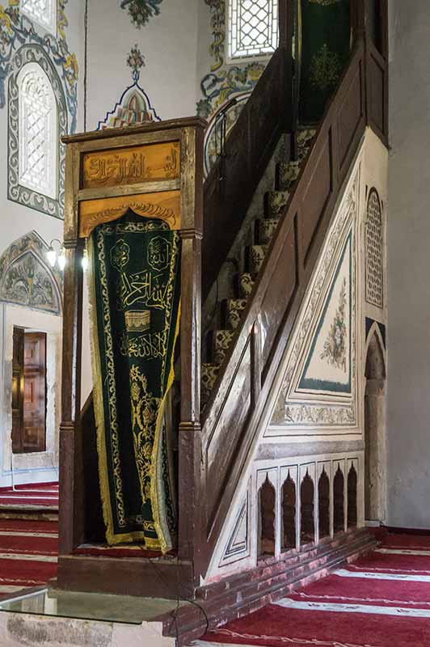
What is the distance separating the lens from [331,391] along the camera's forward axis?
6.27m

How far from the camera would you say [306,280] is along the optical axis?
564 centimetres

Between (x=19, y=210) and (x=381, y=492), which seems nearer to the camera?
(x=381, y=492)

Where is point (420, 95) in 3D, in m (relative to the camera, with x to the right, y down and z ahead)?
(1.71, -1.90, 7.77)

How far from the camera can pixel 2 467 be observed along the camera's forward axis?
1088cm

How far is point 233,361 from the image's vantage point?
15.2 ft

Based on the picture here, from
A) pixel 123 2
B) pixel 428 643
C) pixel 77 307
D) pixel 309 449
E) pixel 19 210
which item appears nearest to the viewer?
pixel 428 643

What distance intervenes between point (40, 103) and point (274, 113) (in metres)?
5.22

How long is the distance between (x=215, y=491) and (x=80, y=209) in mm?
1495

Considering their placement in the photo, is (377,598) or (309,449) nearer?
(377,598)

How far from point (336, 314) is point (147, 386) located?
232 centimetres

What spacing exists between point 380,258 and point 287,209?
2360 millimetres

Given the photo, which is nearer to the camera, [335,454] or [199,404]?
[199,404]

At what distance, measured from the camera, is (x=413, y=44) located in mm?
7844

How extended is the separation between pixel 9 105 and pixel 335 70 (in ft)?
15.7

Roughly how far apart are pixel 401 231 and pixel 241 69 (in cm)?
634

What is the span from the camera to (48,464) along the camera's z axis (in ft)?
39.7

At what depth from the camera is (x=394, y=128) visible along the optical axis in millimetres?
7852

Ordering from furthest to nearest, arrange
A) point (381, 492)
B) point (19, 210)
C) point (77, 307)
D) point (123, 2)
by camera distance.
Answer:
point (123, 2)
point (19, 210)
point (381, 492)
point (77, 307)

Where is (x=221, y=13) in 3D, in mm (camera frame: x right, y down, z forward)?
(87, -4473, 13469)

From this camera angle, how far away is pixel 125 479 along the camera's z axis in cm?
452

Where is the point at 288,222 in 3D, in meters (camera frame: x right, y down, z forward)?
(0.43, -0.59, 5.43)

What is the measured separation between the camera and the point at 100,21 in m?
13.2
